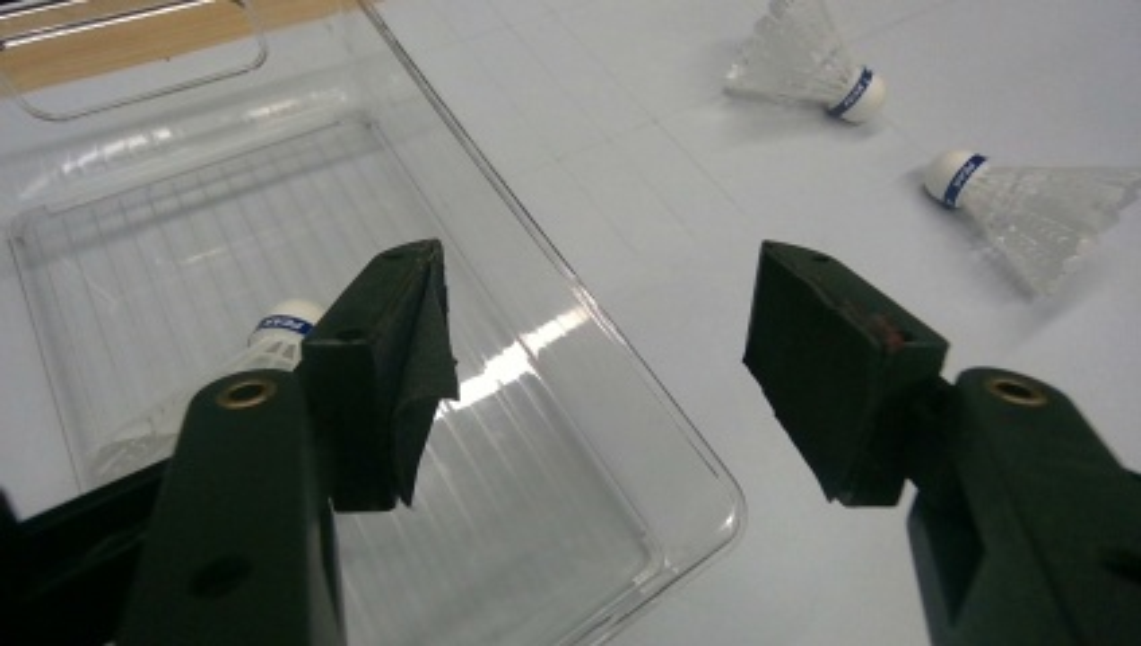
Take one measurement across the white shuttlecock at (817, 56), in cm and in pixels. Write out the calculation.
Real span ≈ 6.7 cm
Opposite edges: (750, 40), (870, 70)
Apparent span = sqrt((870 - 750)^2 + (70 - 40)^2) = 124 px
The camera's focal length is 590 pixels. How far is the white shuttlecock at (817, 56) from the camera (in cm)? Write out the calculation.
Depth = focal length * real span / apparent span = 590 * 6.7 / 124 = 31.9 cm
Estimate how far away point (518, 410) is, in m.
0.219
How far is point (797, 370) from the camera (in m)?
0.097
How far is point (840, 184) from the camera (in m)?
0.299
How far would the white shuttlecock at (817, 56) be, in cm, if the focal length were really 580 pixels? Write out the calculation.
Depth = focal length * real span / apparent span = 580 * 6.7 / 124 = 31.3 cm
